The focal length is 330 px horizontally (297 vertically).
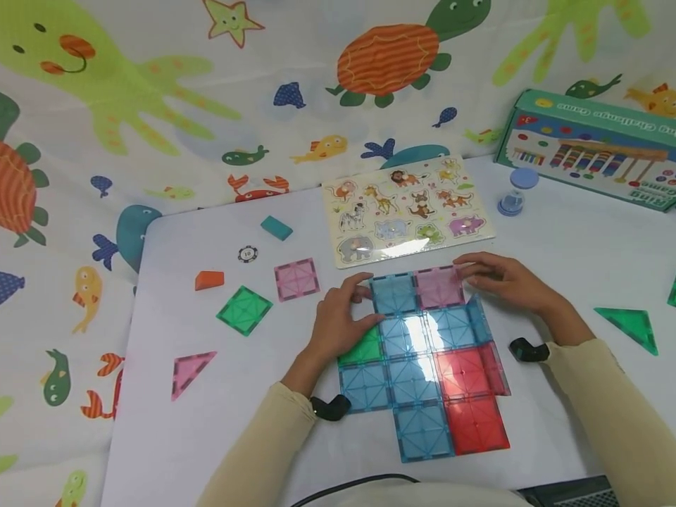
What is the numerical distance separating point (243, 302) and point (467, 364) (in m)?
0.400

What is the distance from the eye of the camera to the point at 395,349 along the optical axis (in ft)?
1.702

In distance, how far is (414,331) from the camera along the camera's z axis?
20.72 inches

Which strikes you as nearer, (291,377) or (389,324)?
(291,377)

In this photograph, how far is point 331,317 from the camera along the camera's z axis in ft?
1.651

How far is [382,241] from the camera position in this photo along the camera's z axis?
0.609m

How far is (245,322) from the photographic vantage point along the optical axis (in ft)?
1.958

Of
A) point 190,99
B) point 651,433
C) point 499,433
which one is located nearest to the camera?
point 651,433

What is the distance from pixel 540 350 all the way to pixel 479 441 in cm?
16.4

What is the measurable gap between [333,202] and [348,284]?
0.224m

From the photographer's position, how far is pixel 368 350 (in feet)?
1.737

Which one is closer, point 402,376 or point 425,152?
point 402,376

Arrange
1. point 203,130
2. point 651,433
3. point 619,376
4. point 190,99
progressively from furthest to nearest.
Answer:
point 203,130 → point 190,99 → point 619,376 → point 651,433

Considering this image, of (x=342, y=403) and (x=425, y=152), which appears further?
(x=425, y=152)

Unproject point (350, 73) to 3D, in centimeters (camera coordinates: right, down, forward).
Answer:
(1.9, -28.3, 46.9)

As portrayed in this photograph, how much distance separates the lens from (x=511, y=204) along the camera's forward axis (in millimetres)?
571

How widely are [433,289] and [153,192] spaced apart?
57.0 cm

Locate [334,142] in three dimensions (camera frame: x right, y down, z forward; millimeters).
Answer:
(-5, -217, 588)

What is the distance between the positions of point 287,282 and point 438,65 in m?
0.458

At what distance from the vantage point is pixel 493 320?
0.515 metres

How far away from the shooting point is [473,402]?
0.463m

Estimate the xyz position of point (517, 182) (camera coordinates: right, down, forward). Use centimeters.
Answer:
(29.1, -12.8, 50.9)

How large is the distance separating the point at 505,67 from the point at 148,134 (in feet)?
1.812
